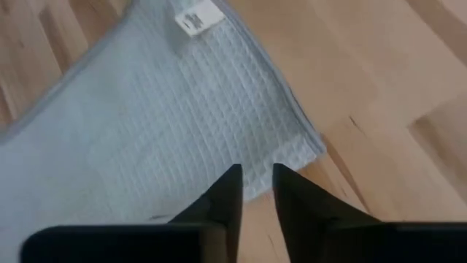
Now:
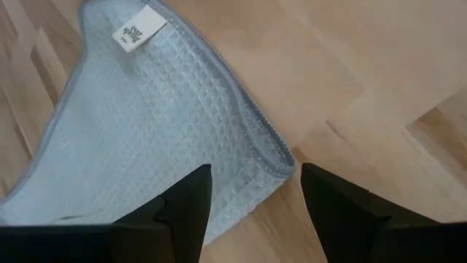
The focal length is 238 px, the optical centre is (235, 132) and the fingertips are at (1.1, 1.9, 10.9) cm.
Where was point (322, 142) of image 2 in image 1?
[345, 132]
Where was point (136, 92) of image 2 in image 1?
[175, 70]
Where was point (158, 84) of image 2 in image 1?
[203, 67]
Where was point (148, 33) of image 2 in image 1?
[208, 24]
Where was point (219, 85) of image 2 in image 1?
[266, 76]
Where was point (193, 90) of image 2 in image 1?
[239, 77]
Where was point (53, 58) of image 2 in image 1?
[73, 24]
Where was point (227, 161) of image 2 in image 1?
[268, 136]
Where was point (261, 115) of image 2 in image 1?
[296, 105]
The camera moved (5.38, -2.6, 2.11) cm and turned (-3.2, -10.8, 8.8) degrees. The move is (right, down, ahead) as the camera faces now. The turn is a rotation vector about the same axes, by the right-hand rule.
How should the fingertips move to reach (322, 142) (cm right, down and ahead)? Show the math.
Match in image 1: (345, 132)
Lens distortion: small
Without the rotation = (345, 132) rotated by (3.2, 10.8, -8.8) degrees = (403, 95)
Parallax in x = 403 - 322 = 81 px
Pixels from centre = 403 - 235 = 168 px
Depth = (focal length · move right - pixels from centre · move ahead) / parallax = (238 · 5.38 - 168 · 2.11) / 81 = (1280.44 - 354.48) / 81 = 925.96 / 81 = 11.4 cm
Right of the camera = (x - centre x) · depth / focal length = (322 - 235) · 11.4 / 238 = 4.2 cm
Down from the camera = (y - centre y) · depth / focal length = (142 - 132) · 11.4 / 238 = 0.5 cm
From the fingertips = (right, down, depth) - fingertips = (4.2, 0.5, 11.4) - (1.1, 1.9, 10.9) = (3.1, -1.4, 0.5) cm
Would closing now pinch that exact spot? maybe
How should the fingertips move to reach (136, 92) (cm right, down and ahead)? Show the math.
Match in image 1: (175, 70)
Lens distortion: small
Without the rotation = (175, 70) rotated by (3.2, 10.8, -8.8) degrees = (211, 64)
Parallax in x = 211 - 136 = 75 px
Pixels from centre = 211 - 235 = -24 px
Depth = (focal length · move right - pixels from centre · move ahead) / parallax = (238 · 5.38 - (-24) · 2.11) / 75 = (1280.44 - (-50.64)) / 75 = 1331.08 / 75 = 17.7 cm
Right of the camera = (x - centre x) · depth / focal length = (136 - 235) · 17.7 / 238 = -7.4 cm
Down from the camera = (y - centre y) · depth / focal length = (92 - 132) · 17.7 / 238 = -3.0 cm
From the fingertips = (right, down, depth) - fingertips = (-7.4, -3.0, 17.7) - (1.1, 1.9, 10.9) = (-8.5, -4.9, 6.8) cm
Would closing now pinch that exact spot? no
